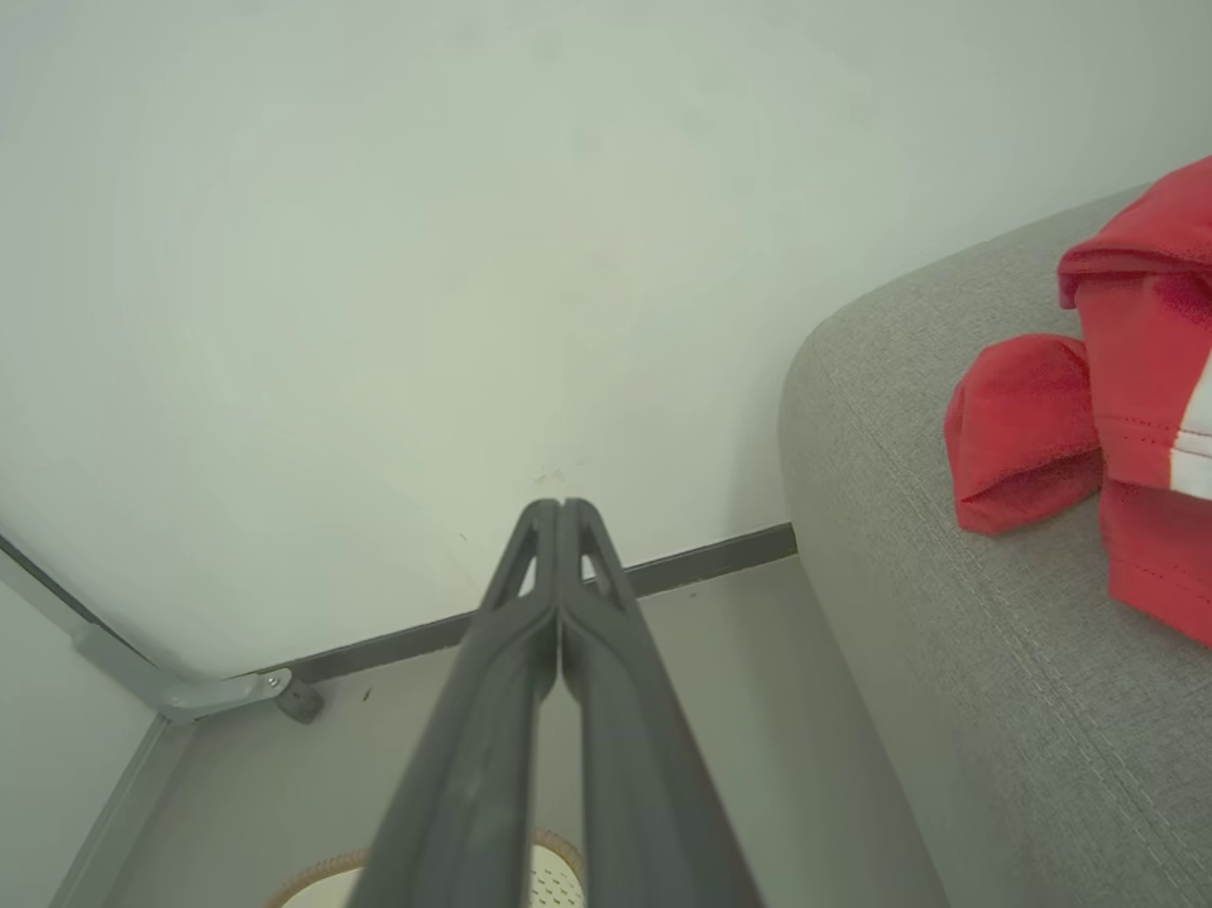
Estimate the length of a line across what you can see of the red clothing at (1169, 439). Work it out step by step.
True size ≈ 14.3 cm
Edges: (1169, 176), (1169, 624)
Apparent size = 624 - 176 = 448 px
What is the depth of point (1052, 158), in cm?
46.0
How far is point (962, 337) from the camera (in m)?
0.359
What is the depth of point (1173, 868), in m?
0.168
